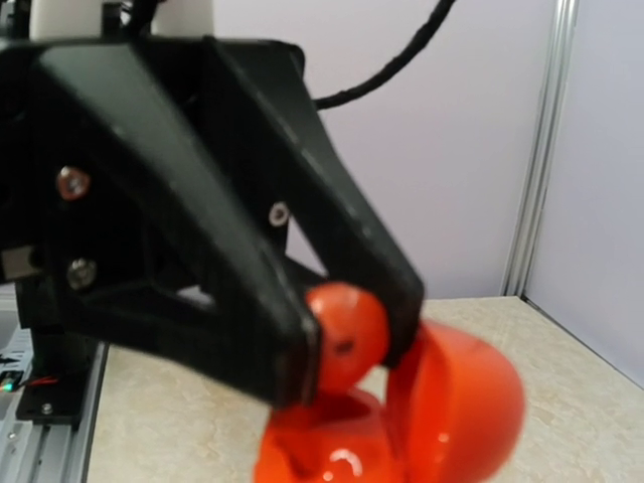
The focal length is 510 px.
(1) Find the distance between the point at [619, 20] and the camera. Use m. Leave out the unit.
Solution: 0.707
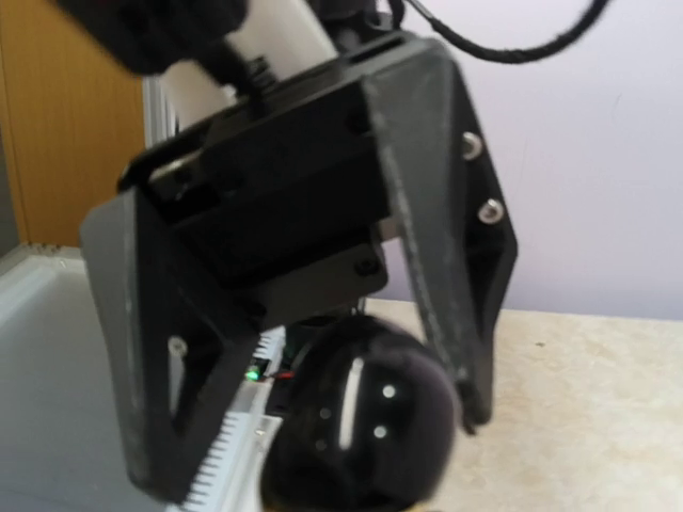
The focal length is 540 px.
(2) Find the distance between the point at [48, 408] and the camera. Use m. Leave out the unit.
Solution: 0.505
